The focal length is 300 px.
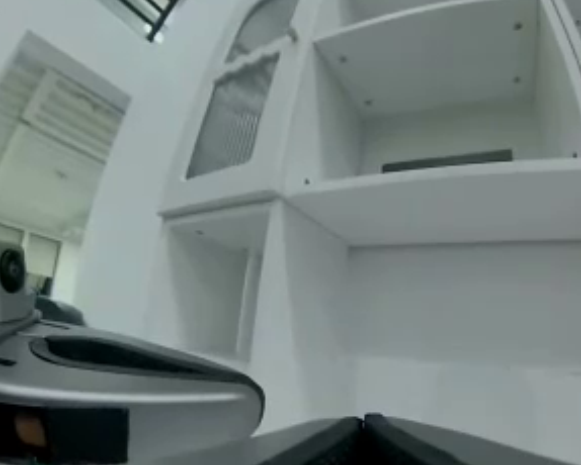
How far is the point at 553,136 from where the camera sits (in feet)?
1.205

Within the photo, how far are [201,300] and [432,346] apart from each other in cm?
48.4

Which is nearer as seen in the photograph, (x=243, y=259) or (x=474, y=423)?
(x=474, y=423)

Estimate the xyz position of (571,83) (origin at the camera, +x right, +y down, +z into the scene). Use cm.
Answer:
(32.4, -19.3, 25.6)

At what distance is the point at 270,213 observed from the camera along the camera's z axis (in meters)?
0.460

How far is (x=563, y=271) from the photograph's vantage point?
1.233ft

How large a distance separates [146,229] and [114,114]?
1628 millimetres

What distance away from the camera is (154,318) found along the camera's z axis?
1.910 ft

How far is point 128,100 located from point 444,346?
2.342 metres

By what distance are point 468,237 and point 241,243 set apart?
1.500 feet

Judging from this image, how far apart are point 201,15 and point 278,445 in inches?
96.56

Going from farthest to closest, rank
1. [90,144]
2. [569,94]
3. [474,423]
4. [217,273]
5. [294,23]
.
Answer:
1. [90,144]
2. [217,273]
3. [294,23]
4. [474,423]
5. [569,94]

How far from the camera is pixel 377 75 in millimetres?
578

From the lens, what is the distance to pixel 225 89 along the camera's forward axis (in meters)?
0.643

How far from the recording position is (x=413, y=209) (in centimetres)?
40.2

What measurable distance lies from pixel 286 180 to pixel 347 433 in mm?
395

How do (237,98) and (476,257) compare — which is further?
(237,98)

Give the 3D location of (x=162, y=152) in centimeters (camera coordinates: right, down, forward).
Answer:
(-57.3, -35.7, 136.4)

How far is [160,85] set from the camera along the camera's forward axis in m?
1.734

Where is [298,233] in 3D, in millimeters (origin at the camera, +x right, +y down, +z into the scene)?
(12, 1, 476)

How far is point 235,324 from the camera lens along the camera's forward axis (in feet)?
2.403

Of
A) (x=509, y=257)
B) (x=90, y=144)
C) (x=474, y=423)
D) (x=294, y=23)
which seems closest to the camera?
(x=474, y=423)

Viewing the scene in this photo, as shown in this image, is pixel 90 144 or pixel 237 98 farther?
pixel 90 144
